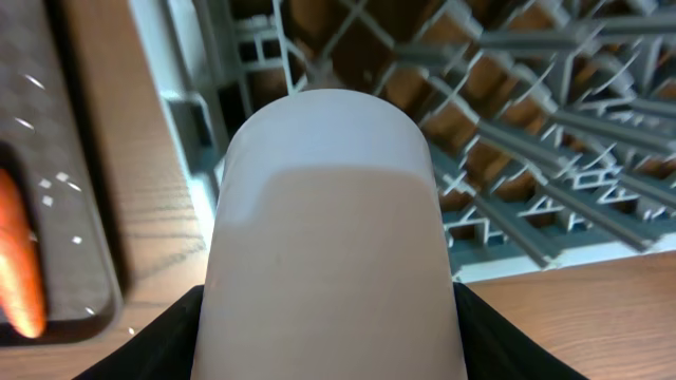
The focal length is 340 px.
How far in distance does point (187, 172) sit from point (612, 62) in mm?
251

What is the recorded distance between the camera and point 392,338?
0.220ft

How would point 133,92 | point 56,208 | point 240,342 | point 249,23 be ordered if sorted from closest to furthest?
point 240,342, point 249,23, point 133,92, point 56,208

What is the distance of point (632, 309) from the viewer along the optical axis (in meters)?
0.325

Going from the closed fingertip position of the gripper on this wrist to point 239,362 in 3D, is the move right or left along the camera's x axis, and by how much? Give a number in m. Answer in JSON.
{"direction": "left", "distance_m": 0.018}

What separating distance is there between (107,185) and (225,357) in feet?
0.706

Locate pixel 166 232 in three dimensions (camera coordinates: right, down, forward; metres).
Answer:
(-0.124, 0.033, 0.251)

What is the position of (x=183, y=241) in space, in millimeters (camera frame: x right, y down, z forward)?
(-113, 40, 255)

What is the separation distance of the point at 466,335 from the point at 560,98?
0.662 feet

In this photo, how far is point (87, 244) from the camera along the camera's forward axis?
0.808 ft

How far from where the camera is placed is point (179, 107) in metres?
0.127

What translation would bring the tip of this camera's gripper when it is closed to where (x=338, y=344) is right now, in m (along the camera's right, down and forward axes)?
(0.001, -0.005, -0.030)

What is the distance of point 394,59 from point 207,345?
18.1 cm

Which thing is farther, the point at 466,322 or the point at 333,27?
the point at 333,27

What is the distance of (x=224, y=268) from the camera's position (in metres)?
0.077

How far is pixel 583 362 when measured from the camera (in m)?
0.345

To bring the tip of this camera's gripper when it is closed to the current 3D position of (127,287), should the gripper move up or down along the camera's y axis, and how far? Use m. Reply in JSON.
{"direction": "down", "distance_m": 0.043}

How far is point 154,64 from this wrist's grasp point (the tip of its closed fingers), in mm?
101

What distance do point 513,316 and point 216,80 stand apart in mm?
317

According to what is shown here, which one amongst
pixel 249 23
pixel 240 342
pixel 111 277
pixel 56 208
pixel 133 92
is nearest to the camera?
pixel 240 342

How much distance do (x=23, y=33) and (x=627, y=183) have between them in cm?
39.0

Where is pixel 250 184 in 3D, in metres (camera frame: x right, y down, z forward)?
(-0.020, -0.001, 0.083)

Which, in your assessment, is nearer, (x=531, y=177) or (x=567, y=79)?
(x=567, y=79)

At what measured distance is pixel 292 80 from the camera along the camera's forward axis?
207 mm

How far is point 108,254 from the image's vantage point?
0.248 meters

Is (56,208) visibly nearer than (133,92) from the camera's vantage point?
No

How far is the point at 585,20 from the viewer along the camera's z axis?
0.663ft
